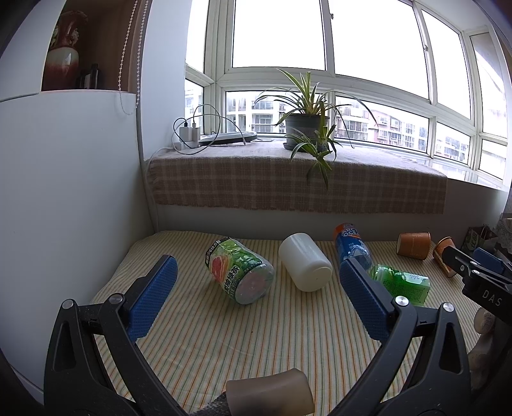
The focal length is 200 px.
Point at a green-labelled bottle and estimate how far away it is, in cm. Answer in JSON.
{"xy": [240, 270], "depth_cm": 26.0}
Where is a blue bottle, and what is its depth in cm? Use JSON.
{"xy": [352, 248], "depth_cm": 32.8}
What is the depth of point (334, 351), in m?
0.20
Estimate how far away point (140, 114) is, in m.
0.42
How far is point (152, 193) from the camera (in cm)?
49.4
